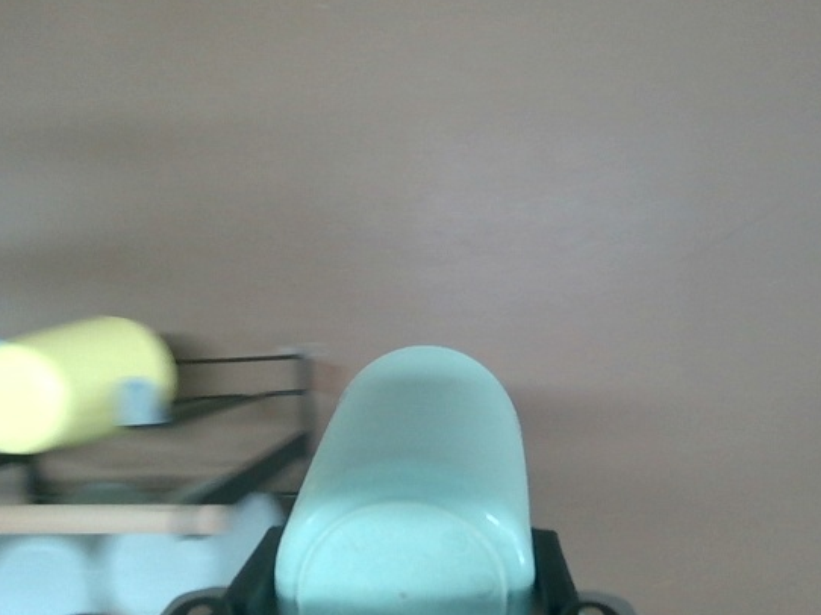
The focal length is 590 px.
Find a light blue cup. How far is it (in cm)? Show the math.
Pixel: (406, 570)
Endpoints: (287, 525), (529, 525)
Size in pixels = 529 - 287 = 242 px
True size ~ 5.2 cm
Depth = focal length * true size / size in pixels = 590 * 5.2 / 242 = 12.7 cm
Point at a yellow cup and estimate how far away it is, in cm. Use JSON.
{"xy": [46, 388], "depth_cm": 28.4}
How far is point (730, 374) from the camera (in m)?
0.427
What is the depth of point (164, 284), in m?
0.450
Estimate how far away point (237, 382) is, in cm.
45.2
